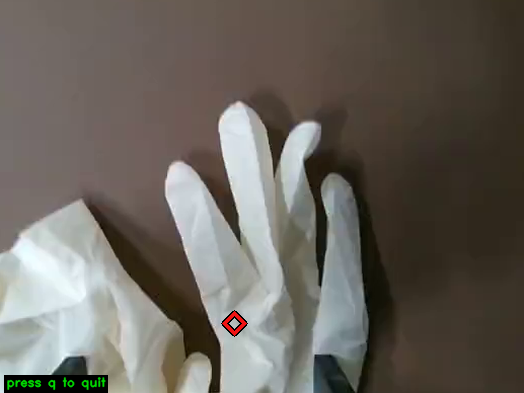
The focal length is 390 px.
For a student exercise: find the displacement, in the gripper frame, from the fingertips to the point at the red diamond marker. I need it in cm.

right by 1.2 centimeters; up by 1.9 centimeters; back by 1.0 centimeters

